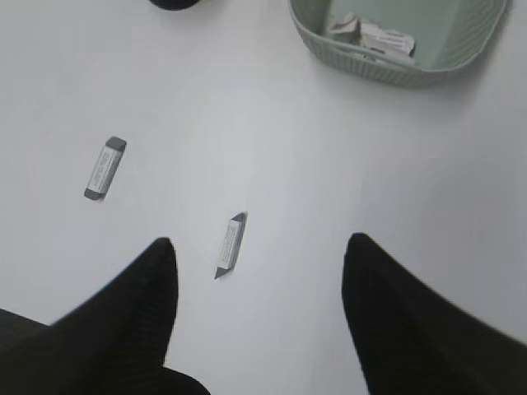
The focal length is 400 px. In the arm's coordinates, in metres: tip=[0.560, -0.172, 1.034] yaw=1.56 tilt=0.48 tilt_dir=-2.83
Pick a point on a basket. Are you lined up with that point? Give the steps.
Basket: at (450, 30)
Spot straight below the gripper: (300, 216)
Error right in the image ≈ 0.132 m
Error up in the image ≈ 0.162 m
Image right, in the arm's axes = (cos(yaw), sin(yaw)) = (cos(1.56), sin(1.56)) = (0.011, 1.000)
Image up, in the arm's axes = (-sin(yaw), cos(yaw)) = (-1.000, 0.011)
Move = error right × image right + error up × image up = 0.132 × (0.011, 1.000) + 0.162 × (-1.000, 0.011) = (-0.161, 0.134) m
Target = tip + move = (0.560, -0.172) + (-0.161, 0.134) = (0.399, -0.038) m
Length of the move = √((-0.161)² + 0.134²) = 0.209 m
Lined up (within 0.02 m)? 0.209 ≥ 0.02, so no
